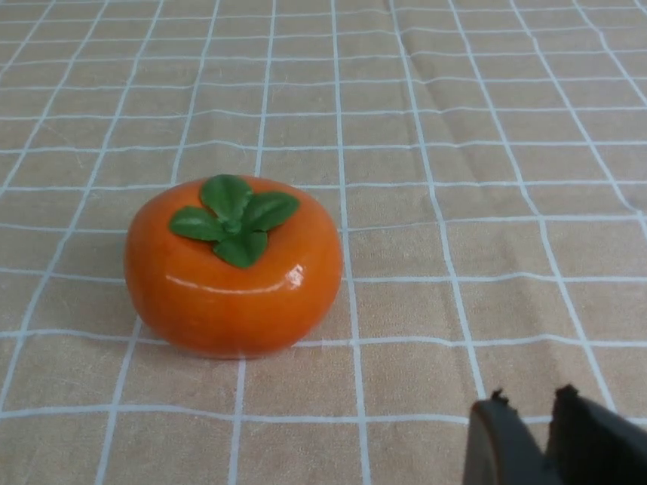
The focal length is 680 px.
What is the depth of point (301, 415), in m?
0.269
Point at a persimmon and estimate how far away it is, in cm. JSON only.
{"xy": [234, 251], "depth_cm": 26.1}
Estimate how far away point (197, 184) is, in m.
0.290
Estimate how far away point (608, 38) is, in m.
0.502
